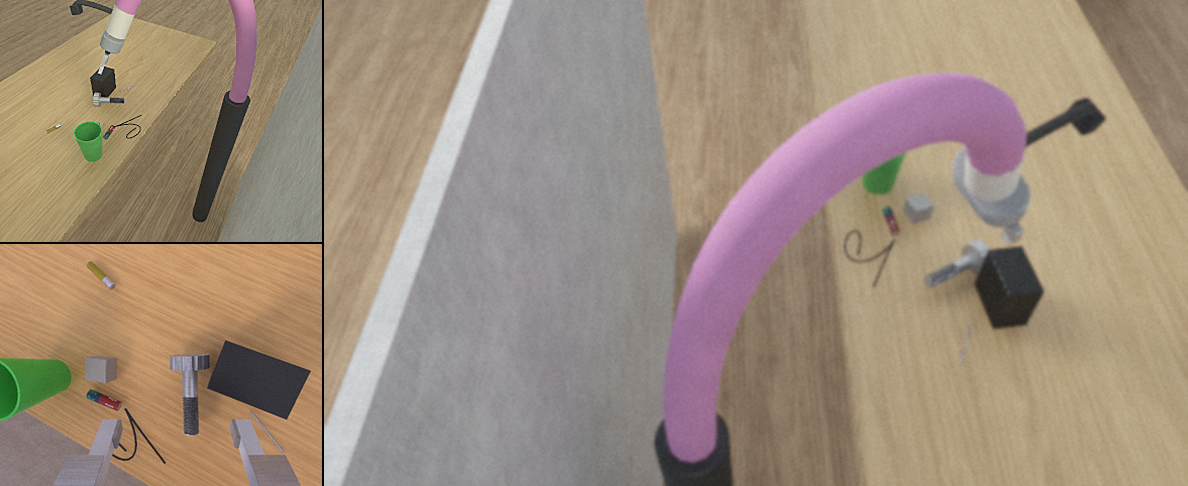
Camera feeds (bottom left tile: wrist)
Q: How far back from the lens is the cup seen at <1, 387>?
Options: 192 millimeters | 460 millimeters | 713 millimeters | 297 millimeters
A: 297 millimeters
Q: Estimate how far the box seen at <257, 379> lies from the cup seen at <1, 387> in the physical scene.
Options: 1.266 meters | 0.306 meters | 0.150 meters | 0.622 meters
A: 0.306 meters
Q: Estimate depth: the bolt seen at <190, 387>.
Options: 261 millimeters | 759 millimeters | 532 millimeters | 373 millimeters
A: 261 millimeters
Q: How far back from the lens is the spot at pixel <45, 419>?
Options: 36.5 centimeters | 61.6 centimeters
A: 36.5 centimeters
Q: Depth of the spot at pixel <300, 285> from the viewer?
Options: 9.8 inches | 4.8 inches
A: 9.8 inches
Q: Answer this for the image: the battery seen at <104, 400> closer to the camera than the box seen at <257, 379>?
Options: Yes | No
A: No
